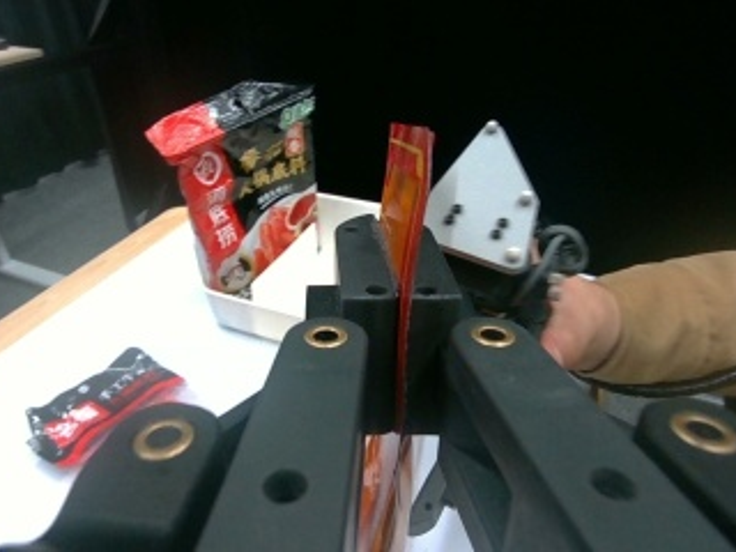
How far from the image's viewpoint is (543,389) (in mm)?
66

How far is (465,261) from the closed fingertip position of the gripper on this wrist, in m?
0.136

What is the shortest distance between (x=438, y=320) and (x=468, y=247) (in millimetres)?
145

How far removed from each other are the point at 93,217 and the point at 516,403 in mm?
2338

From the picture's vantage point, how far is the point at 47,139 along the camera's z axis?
2264mm

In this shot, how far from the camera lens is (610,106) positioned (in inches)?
32.37

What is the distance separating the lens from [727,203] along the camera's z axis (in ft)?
2.626

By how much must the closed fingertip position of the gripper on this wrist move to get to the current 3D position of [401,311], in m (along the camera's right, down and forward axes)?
(0.005, 0.011, -0.022)

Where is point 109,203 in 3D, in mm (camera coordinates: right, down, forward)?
(-1146, -321, 2157)

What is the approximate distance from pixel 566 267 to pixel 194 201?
0.287 meters

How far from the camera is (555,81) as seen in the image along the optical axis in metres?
0.844

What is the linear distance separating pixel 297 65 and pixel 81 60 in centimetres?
61.4

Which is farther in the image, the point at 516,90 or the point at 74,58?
the point at 74,58

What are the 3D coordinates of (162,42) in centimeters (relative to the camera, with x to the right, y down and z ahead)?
(-53.2, -60.4, 126.4)

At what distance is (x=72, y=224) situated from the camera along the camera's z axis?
200.9cm

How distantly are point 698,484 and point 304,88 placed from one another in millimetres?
438

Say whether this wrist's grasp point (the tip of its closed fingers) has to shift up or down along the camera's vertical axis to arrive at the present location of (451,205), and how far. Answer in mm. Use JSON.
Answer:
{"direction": "up", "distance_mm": 28}

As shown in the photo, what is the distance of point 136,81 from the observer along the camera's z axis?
1391 millimetres

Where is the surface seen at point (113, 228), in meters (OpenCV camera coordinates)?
(-1.031, -0.191, 1.978)

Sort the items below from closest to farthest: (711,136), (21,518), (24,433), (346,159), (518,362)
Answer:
(518,362) < (21,518) < (24,433) < (711,136) < (346,159)

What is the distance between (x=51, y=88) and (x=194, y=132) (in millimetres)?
2390

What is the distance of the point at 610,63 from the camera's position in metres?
0.795

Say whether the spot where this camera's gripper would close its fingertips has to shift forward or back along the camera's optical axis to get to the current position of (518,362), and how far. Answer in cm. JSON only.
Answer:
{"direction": "back", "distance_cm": 3.6}

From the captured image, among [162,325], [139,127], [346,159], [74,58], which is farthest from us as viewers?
[139,127]

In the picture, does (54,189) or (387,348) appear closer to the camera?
(387,348)

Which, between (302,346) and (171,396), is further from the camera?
(171,396)

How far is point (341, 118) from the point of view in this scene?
43.19 inches
